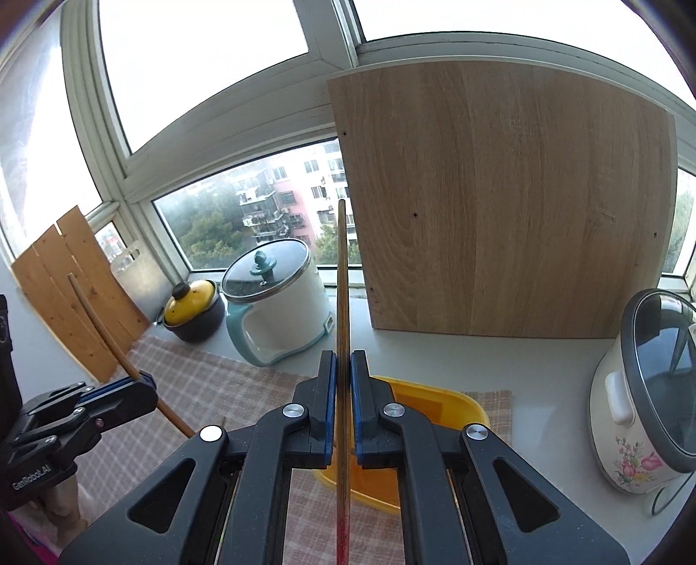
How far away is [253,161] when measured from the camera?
0.49m

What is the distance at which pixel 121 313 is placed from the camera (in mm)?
585

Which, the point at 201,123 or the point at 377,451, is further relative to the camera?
the point at 201,123

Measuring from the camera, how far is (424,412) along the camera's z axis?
25.0 centimetres

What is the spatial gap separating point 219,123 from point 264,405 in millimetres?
500

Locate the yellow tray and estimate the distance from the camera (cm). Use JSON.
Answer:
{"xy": [453, 404], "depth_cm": 21.7}

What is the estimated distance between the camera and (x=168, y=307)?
54.0 centimetres

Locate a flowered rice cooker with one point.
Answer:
(644, 391)

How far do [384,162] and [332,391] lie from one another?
12.11 inches

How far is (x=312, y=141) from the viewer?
0.41 m

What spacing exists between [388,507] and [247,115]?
53.2cm

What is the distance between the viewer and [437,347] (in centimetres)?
41.7

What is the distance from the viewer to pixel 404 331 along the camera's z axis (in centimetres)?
46.0

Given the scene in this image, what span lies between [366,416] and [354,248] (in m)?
0.51

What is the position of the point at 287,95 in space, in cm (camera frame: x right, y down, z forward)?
(-8.3, -29.0, 31.9)

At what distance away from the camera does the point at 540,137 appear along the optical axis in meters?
0.22

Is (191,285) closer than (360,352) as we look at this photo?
No

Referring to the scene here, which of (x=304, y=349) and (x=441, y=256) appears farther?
(x=304, y=349)

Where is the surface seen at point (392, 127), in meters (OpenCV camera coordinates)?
(0.062, -0.203, 0.287)
